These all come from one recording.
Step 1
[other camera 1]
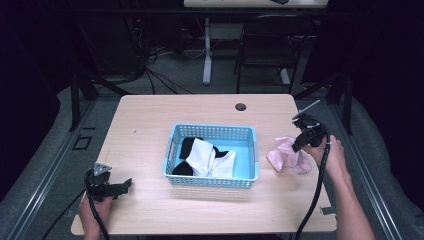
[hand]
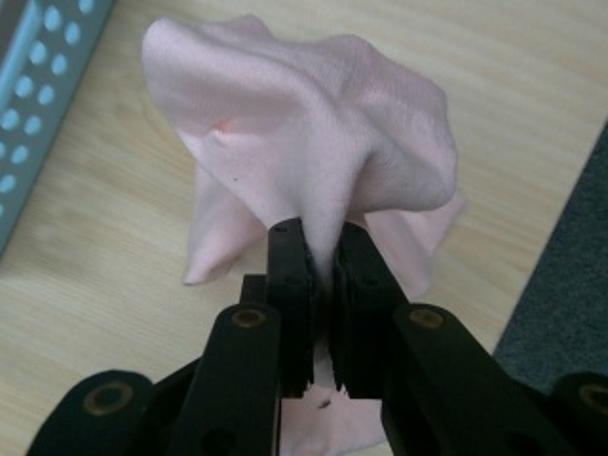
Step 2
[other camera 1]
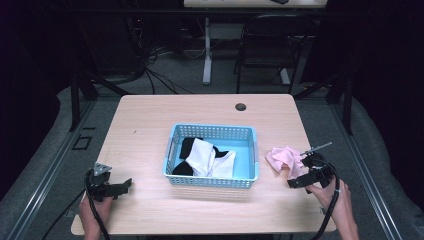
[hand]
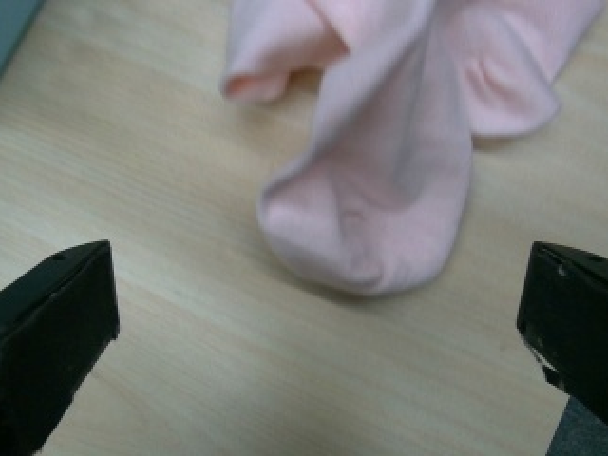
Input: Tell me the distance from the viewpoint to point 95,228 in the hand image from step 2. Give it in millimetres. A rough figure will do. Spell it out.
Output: one hundred sixty millimetres
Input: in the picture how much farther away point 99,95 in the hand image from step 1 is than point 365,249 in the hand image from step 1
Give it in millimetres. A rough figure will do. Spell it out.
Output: one hundred seven millimetres
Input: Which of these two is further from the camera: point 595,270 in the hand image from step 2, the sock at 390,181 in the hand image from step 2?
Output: the sock at 390,181 in the hand image from step 2
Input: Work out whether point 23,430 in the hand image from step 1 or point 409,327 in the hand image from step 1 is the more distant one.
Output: point 23,430 in the hand image from step 1
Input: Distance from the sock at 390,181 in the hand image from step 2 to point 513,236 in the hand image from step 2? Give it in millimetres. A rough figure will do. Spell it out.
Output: forty-nine millimetres
